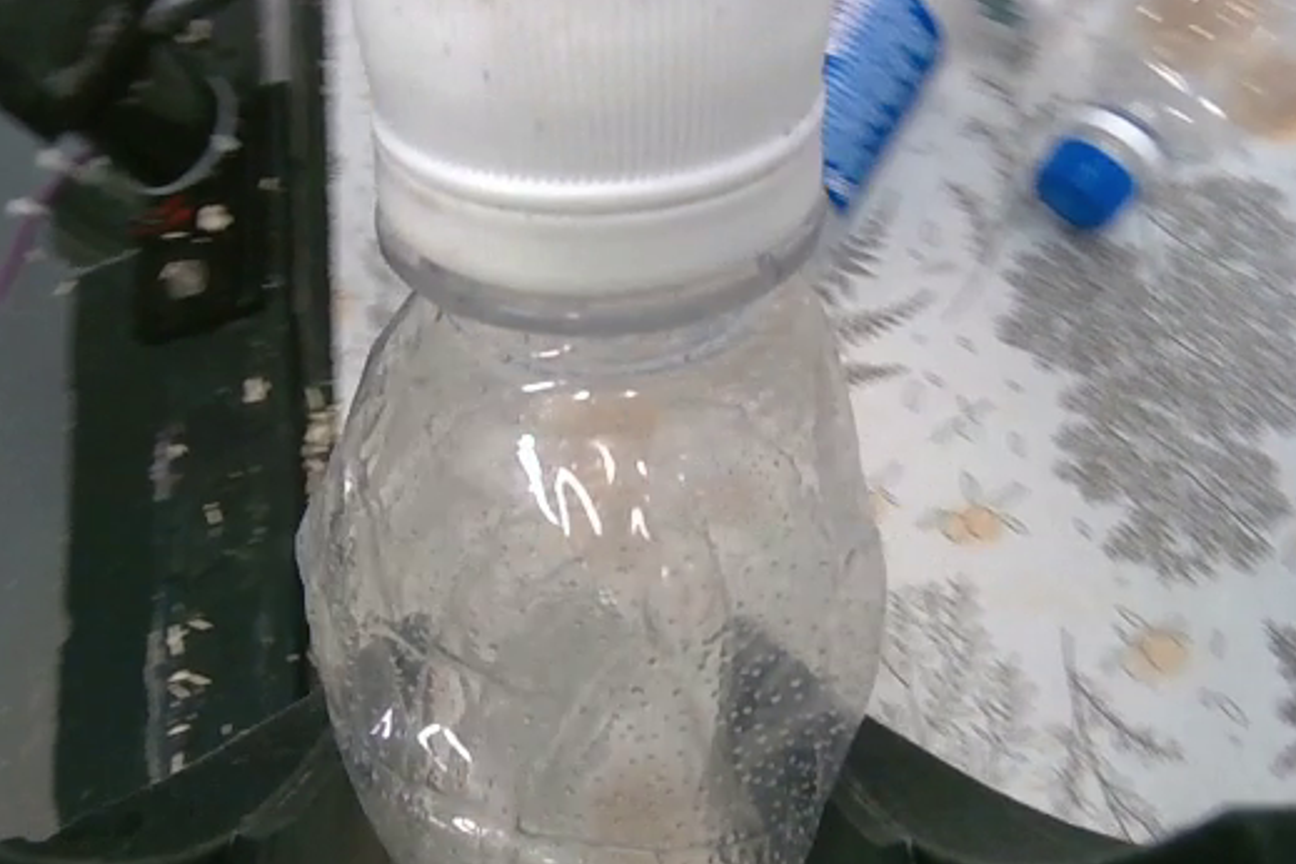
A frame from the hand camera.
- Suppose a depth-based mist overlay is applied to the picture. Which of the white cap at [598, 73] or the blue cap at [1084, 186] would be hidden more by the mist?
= the blue cap
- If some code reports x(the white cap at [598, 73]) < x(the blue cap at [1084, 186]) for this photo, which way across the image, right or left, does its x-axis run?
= right
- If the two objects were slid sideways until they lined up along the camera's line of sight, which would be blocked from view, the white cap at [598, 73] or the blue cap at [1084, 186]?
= the blue cap
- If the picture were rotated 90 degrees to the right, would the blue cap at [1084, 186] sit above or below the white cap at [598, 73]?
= below
